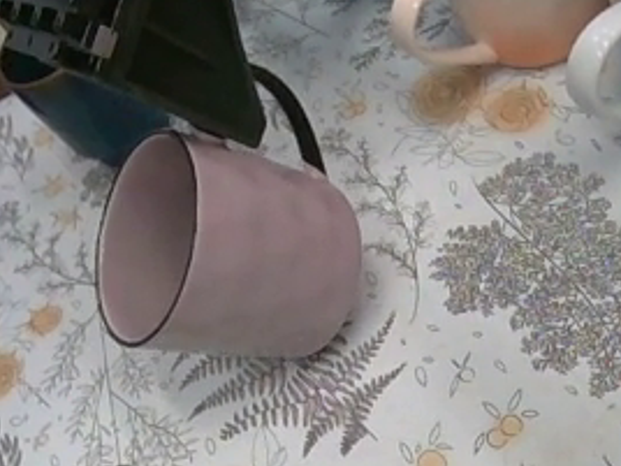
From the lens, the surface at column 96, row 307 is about 50.1 cm away.
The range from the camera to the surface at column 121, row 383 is 46.4 cm.
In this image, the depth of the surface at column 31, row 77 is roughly 51.3 cm.
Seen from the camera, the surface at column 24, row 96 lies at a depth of 50.0 cm.
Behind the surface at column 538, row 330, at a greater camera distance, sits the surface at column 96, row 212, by 15.9 cm.
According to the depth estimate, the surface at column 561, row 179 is 41.9 cm from the camera.
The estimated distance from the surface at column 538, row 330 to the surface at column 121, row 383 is 21.3 cm.
